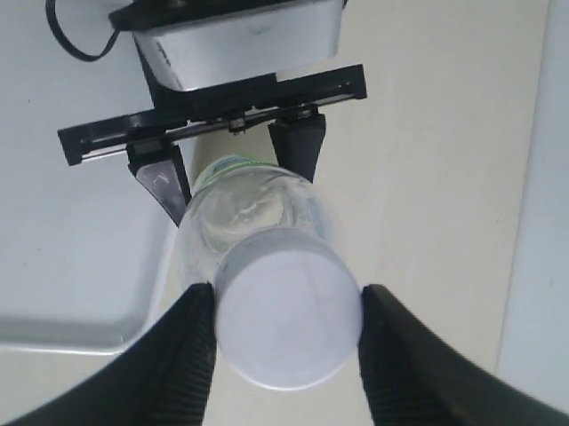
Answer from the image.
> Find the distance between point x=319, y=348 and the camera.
approximately 8.4 centimetres
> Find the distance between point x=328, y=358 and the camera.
approximately 8.0 centimetres
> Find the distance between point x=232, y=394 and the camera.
approximately 6.9 centimetres
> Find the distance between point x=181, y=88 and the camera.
approximately 16.1 centimetres
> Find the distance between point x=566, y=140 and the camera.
approximately 40.2 centimetres
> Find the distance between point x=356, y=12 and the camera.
approximately 34.8 centimetres
